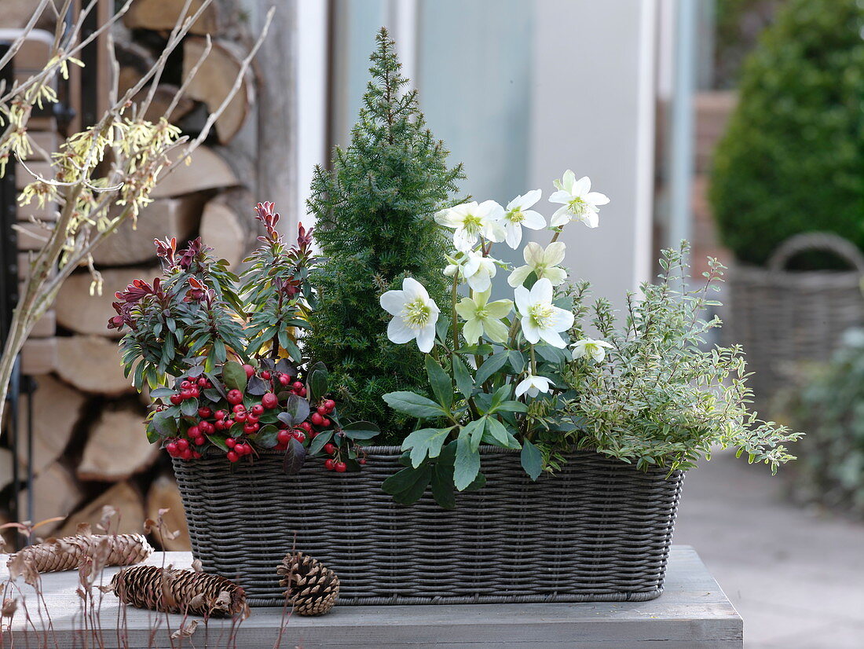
Query: Can you estimate how long the wicker basket planter @ (430,540) is (meters)? No need to be exact.
Result: 0.5 m
Query: Length of the conifer tree @ (378,242) (meters)? No need to be exact.
Result: 0.4 m
Query: Estimate the camera's range to the white hellebore flower @ (411,314). (Unit: meters) No need to be exact.
Result: 1.5 m
Query: Can the hand, opened 0.08 m, get around the conifer tree @ (378,242)? (yes/no)
Result: No
Query: I'd like the distance from the camera to the pine cone @ (84,551). (Unit: meters) No need to be exact.
Result: 1.6 m
Query: From this vantage point, how far off is the wicker basket planter @ (430,540) (meters)? No need to be exact.
Result: 1.5 m
